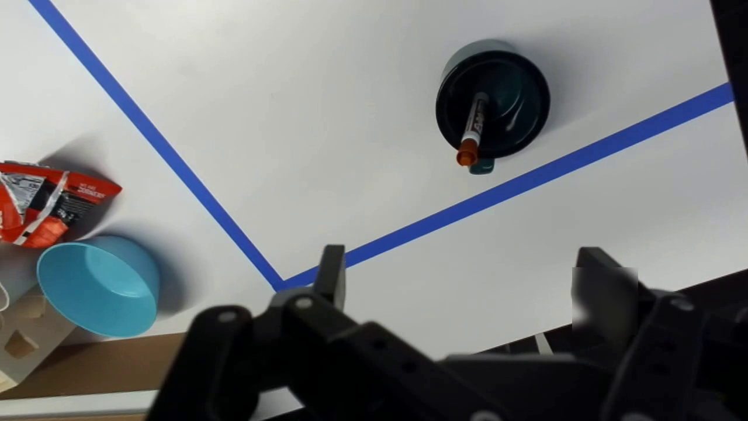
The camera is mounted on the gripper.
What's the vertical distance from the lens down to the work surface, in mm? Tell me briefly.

The camera is 497 millimetres above the work surface.

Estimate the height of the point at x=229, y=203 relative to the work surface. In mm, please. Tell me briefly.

Measured up from the work surface, the point at x=229, y=203 is at 0 millimetres.

